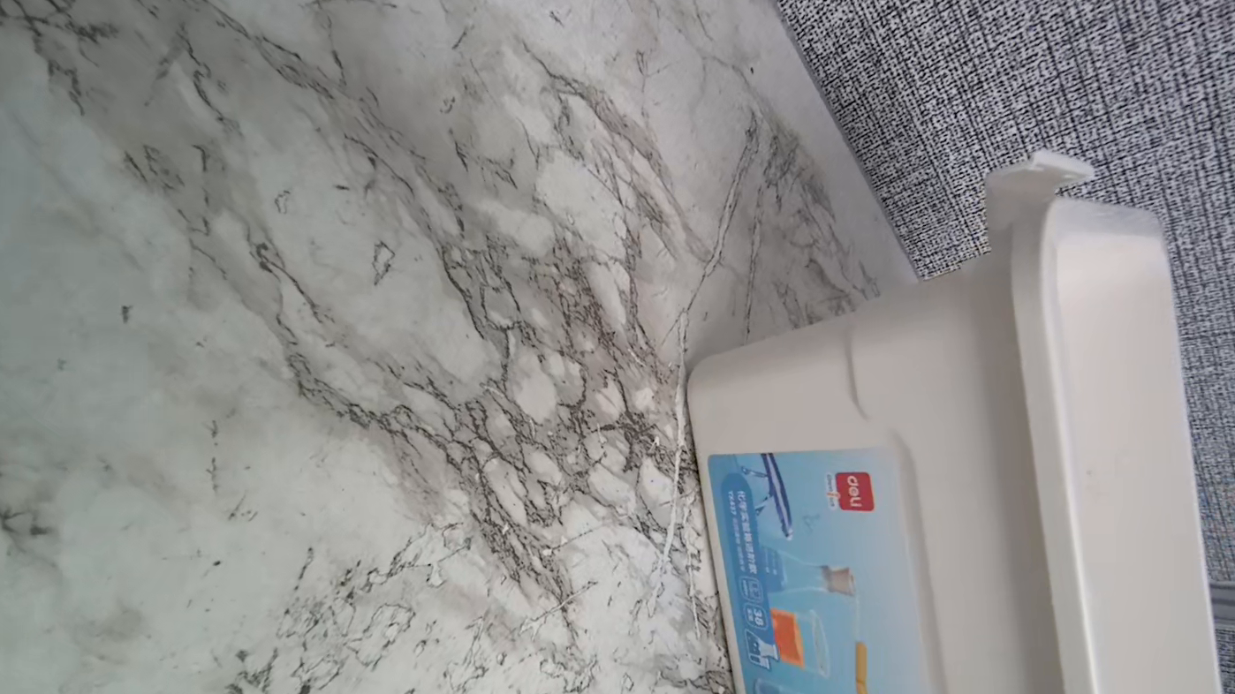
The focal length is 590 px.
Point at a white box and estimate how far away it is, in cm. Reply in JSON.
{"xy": [987, 397], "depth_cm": 20.1}
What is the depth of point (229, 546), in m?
0.193
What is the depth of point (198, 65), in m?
0.197
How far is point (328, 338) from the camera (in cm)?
21.7
